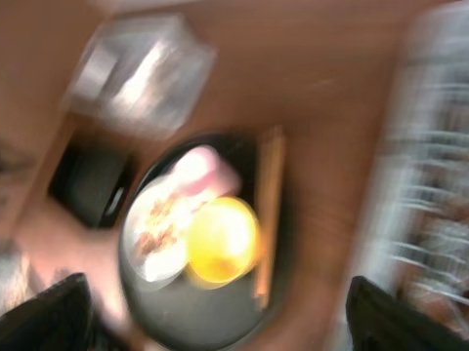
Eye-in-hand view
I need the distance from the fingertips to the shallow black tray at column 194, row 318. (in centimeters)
43.6
